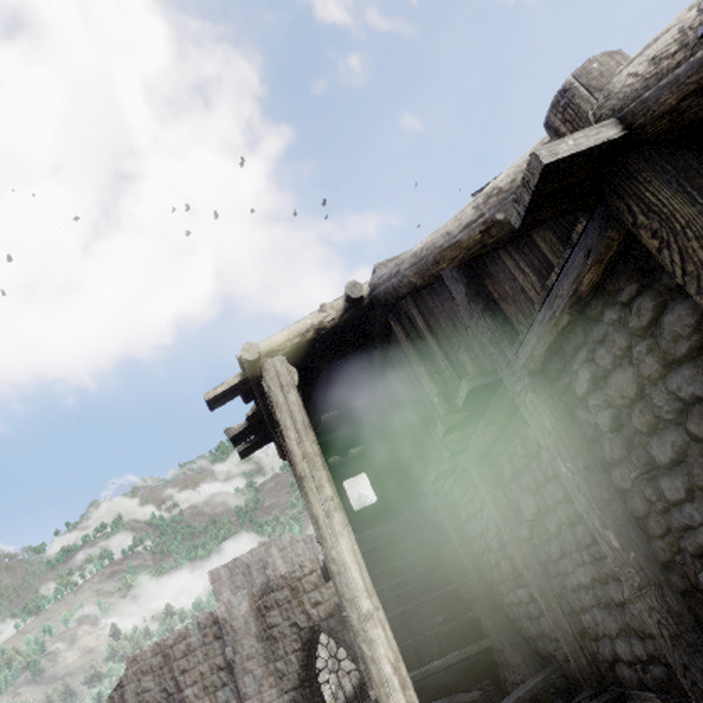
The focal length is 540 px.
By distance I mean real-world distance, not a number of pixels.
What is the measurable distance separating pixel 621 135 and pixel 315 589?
16986mm

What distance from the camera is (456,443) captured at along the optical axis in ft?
22.5

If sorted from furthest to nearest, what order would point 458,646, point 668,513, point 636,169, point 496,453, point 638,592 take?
point 458,646
point 496,453
point 638,592
point 668,513
point 636,169

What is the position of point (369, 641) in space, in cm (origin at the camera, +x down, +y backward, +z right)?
(332, -610, 19)

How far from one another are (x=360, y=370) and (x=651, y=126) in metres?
8.07

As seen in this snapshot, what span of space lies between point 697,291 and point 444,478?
5752mm

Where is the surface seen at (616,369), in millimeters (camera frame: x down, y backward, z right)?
(127, -3803, 1787)

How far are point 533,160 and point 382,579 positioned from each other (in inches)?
380

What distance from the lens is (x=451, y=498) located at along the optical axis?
8885mm

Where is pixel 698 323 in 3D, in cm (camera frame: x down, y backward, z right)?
(-14, -304, 185)

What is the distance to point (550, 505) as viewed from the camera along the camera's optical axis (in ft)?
18.3

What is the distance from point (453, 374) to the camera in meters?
6.84

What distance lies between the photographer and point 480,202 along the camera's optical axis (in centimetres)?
459

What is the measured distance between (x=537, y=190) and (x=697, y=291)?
35.5 inches

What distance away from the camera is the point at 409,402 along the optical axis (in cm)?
925

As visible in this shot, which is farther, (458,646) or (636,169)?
(458,646)

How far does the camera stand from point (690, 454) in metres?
3.38

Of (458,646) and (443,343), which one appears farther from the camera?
(458,646)

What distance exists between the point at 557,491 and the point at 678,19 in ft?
13.1

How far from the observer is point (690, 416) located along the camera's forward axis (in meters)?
3.29

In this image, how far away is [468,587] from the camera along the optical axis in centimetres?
905

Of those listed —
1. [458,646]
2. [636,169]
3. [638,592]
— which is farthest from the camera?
[458,646]

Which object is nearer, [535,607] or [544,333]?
[544,333]
